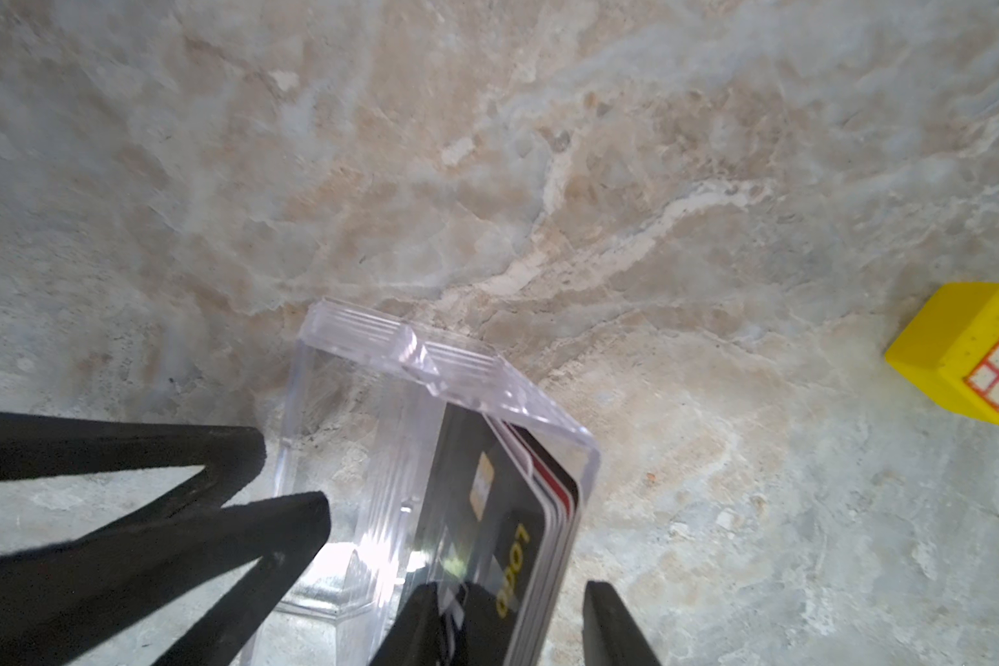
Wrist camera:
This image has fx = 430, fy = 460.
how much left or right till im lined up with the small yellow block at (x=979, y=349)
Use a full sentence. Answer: Compared with the fingertips, the small yellow block at (x=979, y=349) sits off to the side by 13.6 cm right.
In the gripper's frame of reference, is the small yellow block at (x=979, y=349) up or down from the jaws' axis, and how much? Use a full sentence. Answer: In the tool frame, the vertical correction needed to align with the small yellow block at (x=979, y=349) is 3.5 cm up.
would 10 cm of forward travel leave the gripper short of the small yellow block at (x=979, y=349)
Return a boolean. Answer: False
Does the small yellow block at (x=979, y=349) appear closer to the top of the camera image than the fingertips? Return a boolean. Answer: True.
